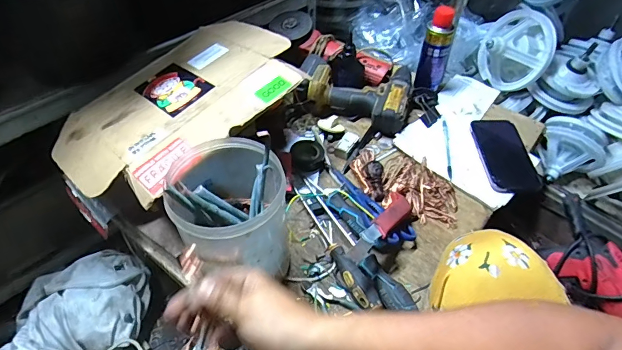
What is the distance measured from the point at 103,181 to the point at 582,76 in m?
0.899

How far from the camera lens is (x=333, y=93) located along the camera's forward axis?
29.84 inches

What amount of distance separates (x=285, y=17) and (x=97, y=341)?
29.25 inches

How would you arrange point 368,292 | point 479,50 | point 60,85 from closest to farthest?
1. point 368,292
2. point 60,85
3. point 479,50

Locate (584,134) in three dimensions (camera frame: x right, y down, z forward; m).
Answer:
(0.547, -0.082, 0.800)

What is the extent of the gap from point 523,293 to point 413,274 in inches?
7.96

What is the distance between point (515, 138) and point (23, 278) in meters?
1.011

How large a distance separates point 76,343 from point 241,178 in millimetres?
502

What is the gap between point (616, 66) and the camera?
80.7cm

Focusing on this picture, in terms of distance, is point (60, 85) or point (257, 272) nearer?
point (257, 272)

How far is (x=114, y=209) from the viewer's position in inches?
23.54

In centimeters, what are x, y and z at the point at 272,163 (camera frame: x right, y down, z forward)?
(-4.6, -1.3, 47.1)

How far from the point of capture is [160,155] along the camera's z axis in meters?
0.521

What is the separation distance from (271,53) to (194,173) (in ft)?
0.753

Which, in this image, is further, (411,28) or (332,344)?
(411,28)

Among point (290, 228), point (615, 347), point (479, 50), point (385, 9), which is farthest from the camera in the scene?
point (385, 9)

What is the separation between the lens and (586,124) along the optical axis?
31.57 inches

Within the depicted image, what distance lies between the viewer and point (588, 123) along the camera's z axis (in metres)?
0.801

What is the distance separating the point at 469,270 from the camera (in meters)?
0.391

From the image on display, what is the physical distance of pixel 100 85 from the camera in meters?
0.730

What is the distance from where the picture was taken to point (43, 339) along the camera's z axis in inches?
29.06

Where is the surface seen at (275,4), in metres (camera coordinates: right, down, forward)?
(-0.086, -0.409, 0.957)

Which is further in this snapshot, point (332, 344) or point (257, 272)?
point (257, 272)
